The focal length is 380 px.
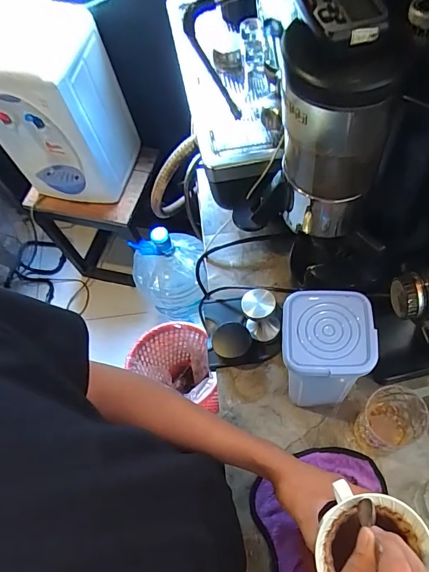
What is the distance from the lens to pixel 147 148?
164.5 centimetres

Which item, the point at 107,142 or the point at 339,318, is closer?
the point at 339,318

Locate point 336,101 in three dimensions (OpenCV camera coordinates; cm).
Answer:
(11.6, -15.4, 37.7)

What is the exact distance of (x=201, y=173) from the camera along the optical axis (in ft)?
2.856

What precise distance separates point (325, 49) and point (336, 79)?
25 mm

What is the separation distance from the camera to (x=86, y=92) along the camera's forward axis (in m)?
1.268

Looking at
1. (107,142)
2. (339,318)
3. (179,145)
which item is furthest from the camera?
(107,142)

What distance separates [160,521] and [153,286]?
113.8 cm

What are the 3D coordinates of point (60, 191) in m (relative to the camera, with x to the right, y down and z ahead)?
(-0.483, -0.264, 1.494)

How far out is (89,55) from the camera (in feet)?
4.258

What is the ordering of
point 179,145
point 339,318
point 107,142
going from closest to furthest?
point 339,318 → point 179,145 → point 107,142

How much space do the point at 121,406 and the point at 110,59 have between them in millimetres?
1269

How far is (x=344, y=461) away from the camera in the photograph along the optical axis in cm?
48.9

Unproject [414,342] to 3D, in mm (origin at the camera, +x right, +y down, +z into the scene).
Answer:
(353, 104, 609)

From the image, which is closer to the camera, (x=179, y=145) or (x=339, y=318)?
(x=339, y=318)

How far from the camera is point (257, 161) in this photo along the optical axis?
590 millimetres

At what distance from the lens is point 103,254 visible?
1.909 meters

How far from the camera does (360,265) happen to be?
566 millimetres

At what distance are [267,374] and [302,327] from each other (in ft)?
0.639

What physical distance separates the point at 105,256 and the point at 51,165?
0.516 meters

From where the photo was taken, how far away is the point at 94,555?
198 mm

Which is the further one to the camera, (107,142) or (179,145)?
(107,142)

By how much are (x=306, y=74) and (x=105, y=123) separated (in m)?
1.115
